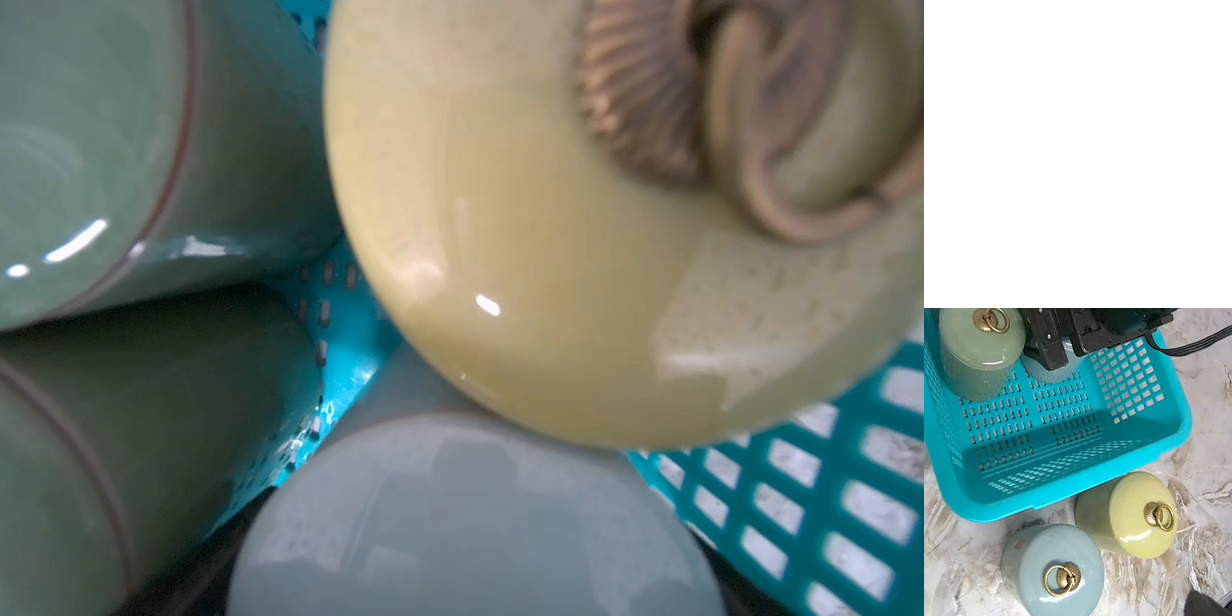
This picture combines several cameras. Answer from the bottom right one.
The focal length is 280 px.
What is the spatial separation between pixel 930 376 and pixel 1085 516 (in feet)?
0.684

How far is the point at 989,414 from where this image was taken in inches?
12.70

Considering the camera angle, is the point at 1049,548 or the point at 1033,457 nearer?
the point at 1049,548

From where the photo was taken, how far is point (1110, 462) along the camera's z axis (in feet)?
0.866

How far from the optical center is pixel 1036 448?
341mm

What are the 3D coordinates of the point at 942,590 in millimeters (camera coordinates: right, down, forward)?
(-137, 121, 279)

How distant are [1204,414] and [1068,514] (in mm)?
287

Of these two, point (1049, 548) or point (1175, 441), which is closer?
point (1049, 548)

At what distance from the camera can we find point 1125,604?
365 millimetres

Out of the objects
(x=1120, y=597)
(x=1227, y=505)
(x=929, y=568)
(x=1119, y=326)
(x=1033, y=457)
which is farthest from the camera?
(x=1227, y=505)

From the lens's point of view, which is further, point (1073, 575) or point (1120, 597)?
point (1120, 597)

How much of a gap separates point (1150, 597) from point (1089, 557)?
171 millimetres

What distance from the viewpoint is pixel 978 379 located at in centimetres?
26.3

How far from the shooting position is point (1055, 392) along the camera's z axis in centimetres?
36.6

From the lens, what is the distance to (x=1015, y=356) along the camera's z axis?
0.257 metres

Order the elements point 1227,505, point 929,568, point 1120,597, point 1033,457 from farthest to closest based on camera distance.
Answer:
point 1227,505
point 1120,597
point 1033,457
point 929,568

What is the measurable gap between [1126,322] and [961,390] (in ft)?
0.589

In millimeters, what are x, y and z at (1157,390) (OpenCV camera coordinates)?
(87, -75, 326)

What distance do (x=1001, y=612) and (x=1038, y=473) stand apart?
14.4 cm

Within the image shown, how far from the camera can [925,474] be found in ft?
0.943

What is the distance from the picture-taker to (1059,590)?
23.6cm

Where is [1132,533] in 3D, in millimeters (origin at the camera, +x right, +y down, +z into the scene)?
(49, 63, 279)

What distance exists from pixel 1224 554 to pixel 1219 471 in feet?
0.378
